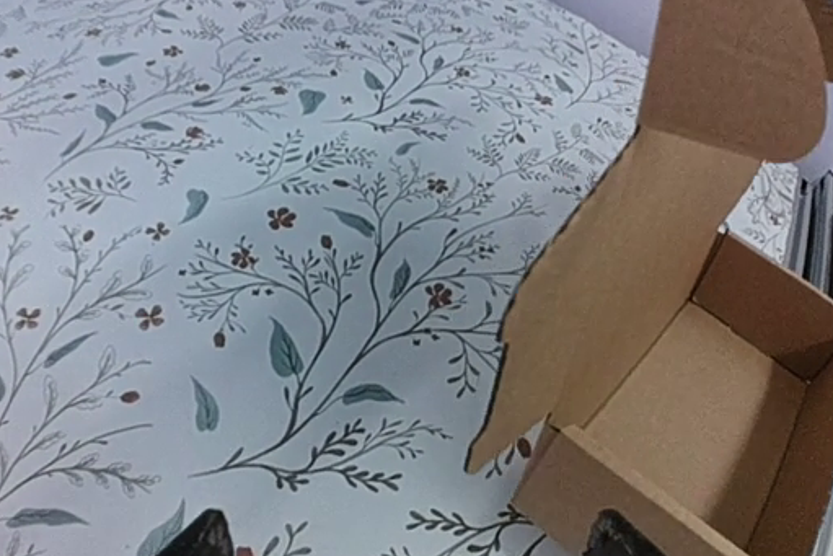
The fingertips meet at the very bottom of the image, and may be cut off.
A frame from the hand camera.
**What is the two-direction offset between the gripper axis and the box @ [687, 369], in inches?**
6 in to the right and 3 in down

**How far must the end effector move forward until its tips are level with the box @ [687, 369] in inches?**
Approx. 6 in

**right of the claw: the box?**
Yes

